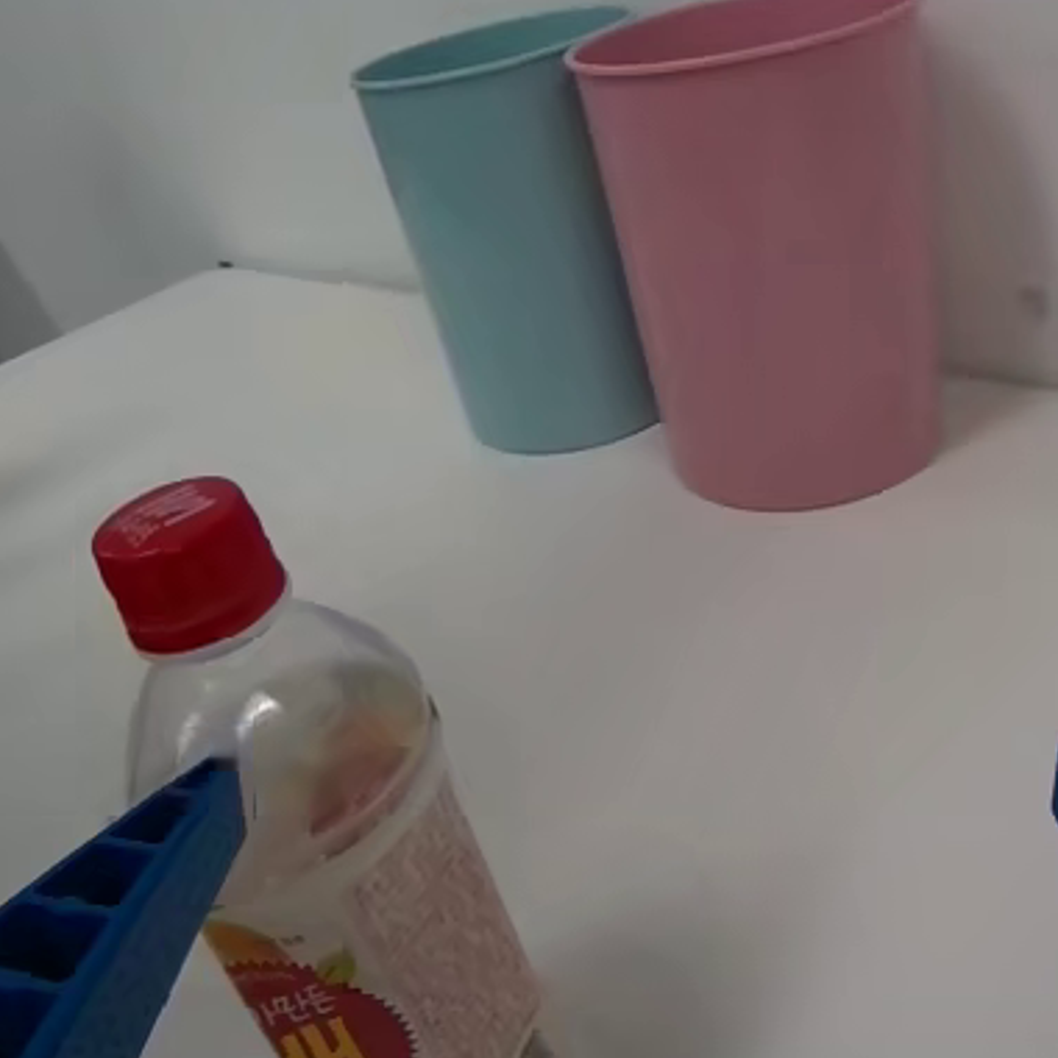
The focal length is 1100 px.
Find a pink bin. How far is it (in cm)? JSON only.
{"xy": [780, 251], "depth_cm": 48.2}
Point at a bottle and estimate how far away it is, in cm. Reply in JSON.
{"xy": [346, 906], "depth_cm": 22.8}
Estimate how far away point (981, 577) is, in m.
0.477
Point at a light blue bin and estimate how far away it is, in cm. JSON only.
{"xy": [519, 240], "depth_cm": 58.4}
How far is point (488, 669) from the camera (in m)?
0.491
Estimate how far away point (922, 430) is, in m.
0.555
